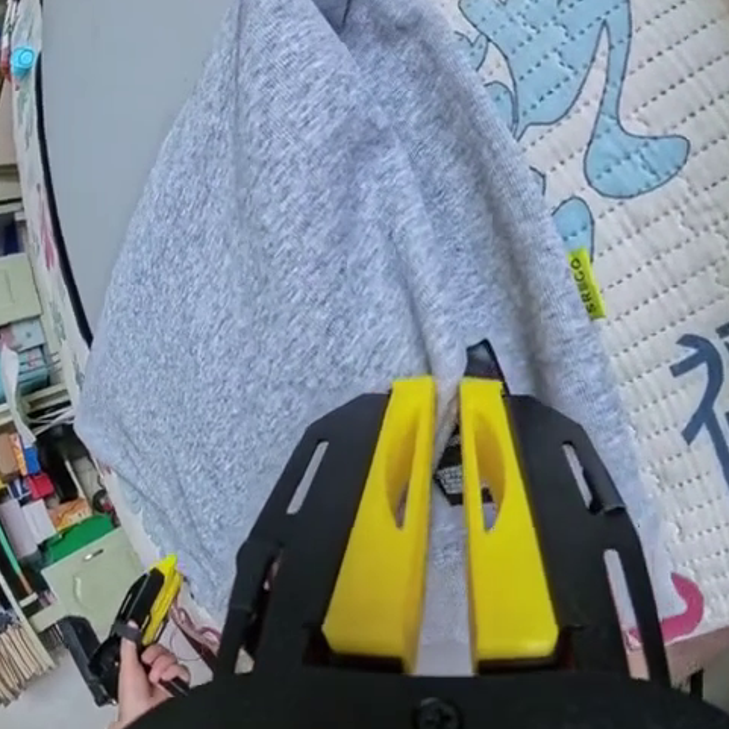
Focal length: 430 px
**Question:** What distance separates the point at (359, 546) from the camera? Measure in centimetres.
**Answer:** Close to 7 centimetres.

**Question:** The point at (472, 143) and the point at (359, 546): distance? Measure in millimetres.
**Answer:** That's roughly 166 millimetres.

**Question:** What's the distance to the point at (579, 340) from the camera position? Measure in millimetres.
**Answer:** The camera is 152 millimetres from the point at (579, 340).

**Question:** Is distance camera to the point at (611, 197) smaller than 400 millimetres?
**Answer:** Yes.

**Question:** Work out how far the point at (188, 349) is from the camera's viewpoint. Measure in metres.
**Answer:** I'd estimate 0.31 metres.

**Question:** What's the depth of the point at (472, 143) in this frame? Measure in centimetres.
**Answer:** It's roughly 17 centimetres from the lens.

